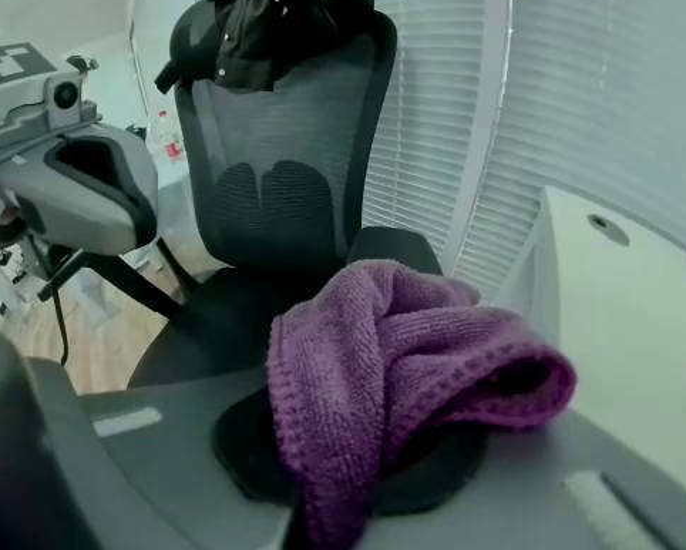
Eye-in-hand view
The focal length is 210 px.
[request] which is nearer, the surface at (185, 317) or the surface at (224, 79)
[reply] The surface at (224, 79)
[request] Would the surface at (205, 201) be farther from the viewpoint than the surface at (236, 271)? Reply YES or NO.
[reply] NO
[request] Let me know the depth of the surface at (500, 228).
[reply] 35.9 cm
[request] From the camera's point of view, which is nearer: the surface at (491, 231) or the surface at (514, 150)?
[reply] The surface at (514, 150)
